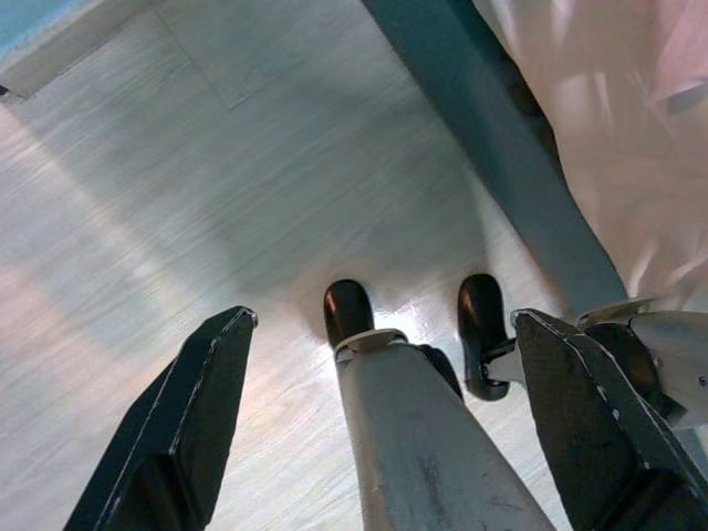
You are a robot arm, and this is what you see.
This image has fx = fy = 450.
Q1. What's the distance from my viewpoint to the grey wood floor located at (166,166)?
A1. Depth: 65.1 centimetres.

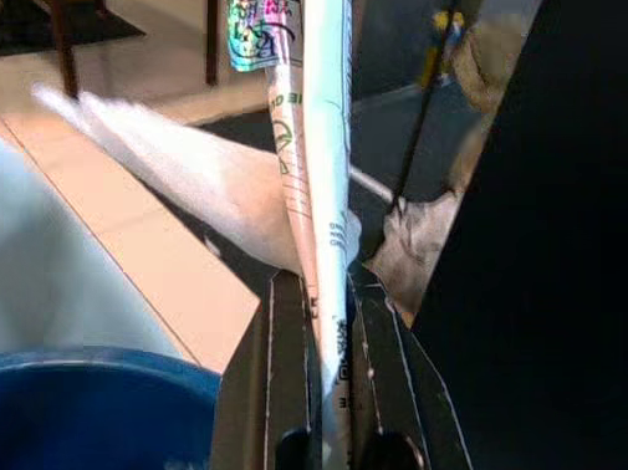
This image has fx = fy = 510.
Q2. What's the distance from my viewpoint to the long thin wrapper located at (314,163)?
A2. Depth: 9.1 centimetres.

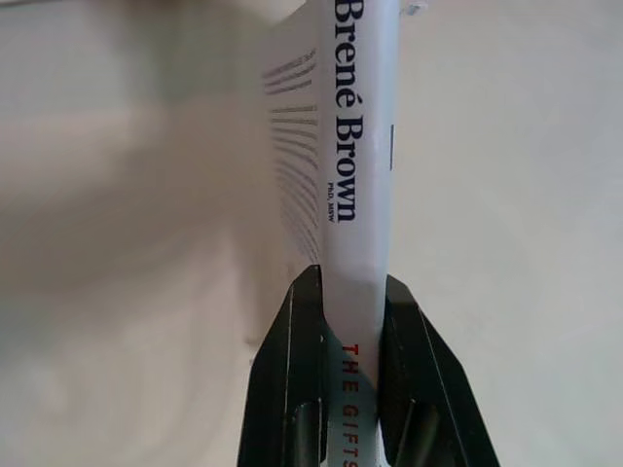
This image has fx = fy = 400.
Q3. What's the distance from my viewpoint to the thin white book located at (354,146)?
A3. Depth: 6.7 centimetres.

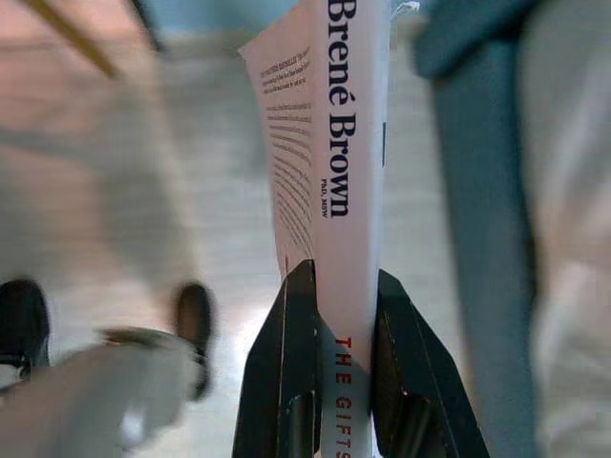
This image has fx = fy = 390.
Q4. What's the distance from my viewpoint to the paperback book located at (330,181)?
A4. Depth: 6.8 centimetres.

